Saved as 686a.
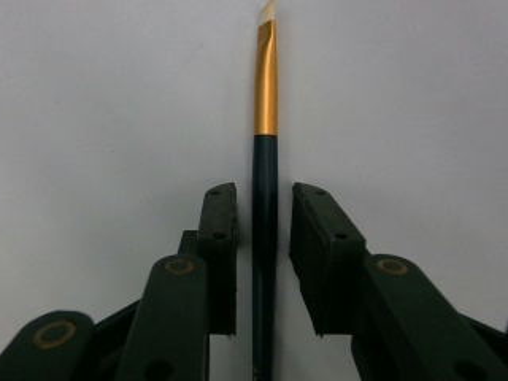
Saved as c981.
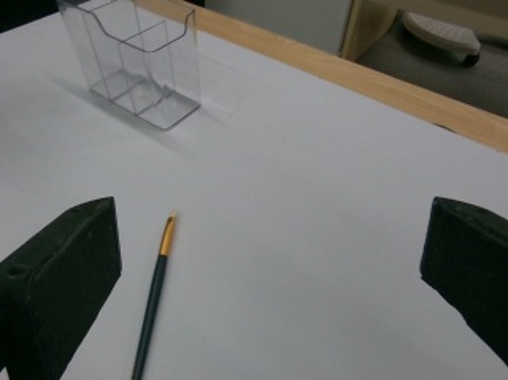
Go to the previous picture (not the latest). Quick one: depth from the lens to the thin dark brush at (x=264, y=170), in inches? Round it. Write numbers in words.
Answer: four inches
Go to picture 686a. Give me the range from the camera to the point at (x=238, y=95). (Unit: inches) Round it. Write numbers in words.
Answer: four inches
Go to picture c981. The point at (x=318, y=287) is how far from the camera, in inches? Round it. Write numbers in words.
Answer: ten inches
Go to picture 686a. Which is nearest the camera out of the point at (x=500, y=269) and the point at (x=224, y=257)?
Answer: the point at (x=224, y=257)
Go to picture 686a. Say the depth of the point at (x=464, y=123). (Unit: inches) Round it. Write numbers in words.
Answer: four inches
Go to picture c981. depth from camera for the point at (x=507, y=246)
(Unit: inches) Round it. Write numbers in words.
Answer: three inches
